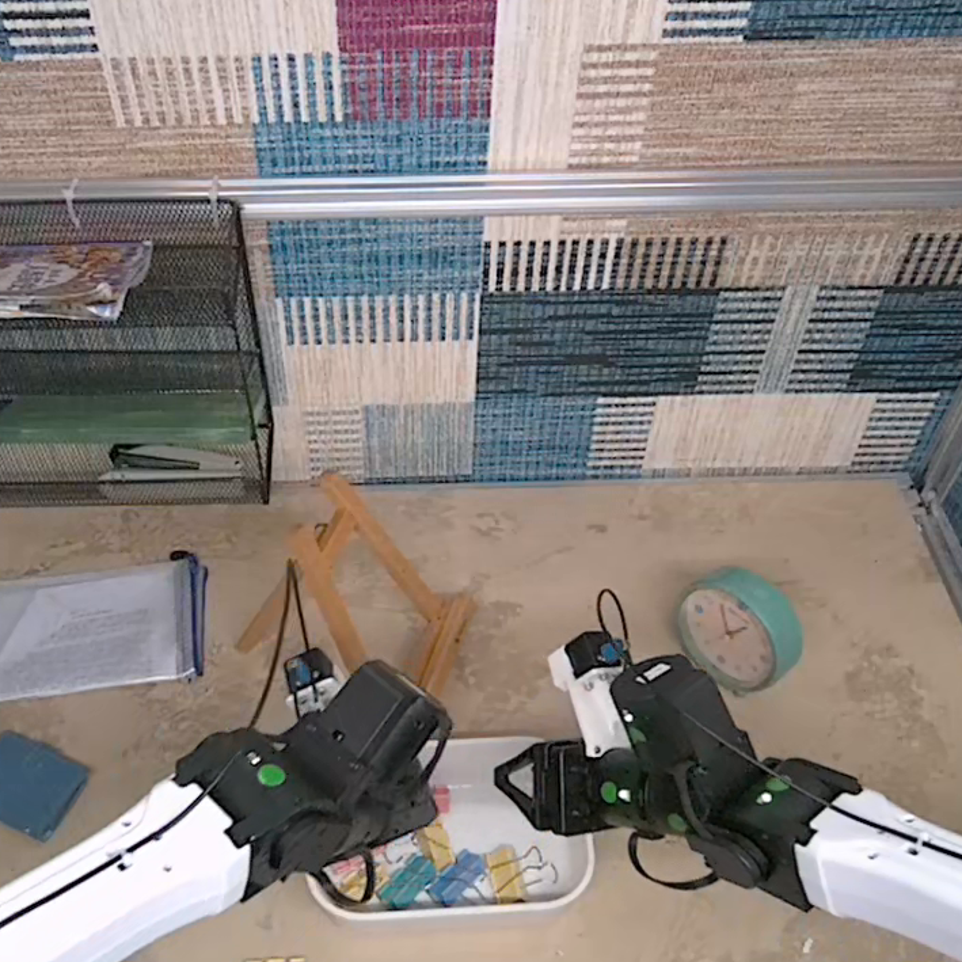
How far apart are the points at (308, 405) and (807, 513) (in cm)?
59.4
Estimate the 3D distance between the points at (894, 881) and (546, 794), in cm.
26.4
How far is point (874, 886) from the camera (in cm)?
55.9
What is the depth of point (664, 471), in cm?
126.2
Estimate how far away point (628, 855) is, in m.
0.75
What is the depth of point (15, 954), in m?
0.46
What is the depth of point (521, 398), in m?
1.17
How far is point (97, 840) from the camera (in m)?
0.51
